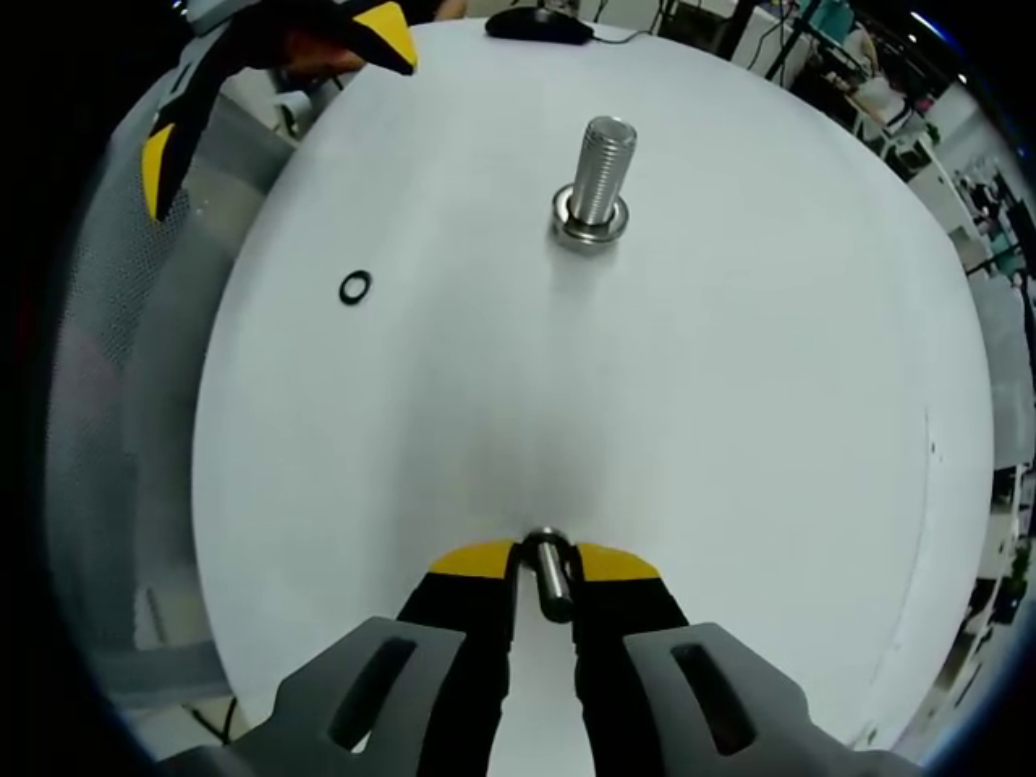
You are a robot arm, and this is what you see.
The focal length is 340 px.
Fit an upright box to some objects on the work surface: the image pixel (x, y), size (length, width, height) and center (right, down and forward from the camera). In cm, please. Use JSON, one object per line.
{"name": "silver metal bolt", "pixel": [588, 212], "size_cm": [3.2, 2.8, 6.7], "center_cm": [3.2, -7.9, 12.4]}

